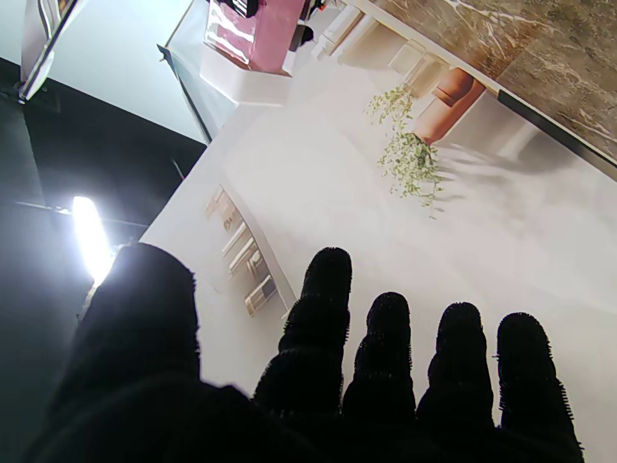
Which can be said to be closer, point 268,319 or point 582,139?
point 582,139

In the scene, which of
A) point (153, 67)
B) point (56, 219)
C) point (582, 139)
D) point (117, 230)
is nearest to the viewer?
point (582, 139)

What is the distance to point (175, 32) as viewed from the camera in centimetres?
350.3

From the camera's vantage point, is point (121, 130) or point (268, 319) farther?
point (121, 130)

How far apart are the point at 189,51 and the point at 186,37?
0.646 feet

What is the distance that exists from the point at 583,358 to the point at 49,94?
4.637 meters

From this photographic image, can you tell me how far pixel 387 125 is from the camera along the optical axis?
798mm

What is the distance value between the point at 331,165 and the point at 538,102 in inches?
19.87

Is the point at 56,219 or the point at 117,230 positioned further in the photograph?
the point at 117,230

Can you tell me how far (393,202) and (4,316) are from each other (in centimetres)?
241.2

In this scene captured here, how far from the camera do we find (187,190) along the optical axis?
1.356 metres

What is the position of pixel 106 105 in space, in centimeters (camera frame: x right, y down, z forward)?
(-216.1, -136.3, 411.2)

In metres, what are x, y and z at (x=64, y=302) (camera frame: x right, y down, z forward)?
(-1.517, 0.449, 2.401)

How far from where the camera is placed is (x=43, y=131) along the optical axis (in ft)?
11.146

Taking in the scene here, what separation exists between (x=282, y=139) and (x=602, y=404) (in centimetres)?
94.0

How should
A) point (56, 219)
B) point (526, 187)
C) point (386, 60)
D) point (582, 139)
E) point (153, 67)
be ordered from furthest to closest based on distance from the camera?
point (153, 67) > point (56, 219) > point (386, 60) > point (526, 187) > point (582, 139)

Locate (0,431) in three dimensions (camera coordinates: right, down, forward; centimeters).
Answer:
(-146.1, 95.7, 184.0)

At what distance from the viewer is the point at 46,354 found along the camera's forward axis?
215.5cm

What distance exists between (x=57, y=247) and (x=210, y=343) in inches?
83.04

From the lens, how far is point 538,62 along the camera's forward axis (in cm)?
37.5

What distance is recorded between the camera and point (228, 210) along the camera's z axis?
1154 millimetres

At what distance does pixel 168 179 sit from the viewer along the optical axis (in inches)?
154.03

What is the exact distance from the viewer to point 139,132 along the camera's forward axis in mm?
4145
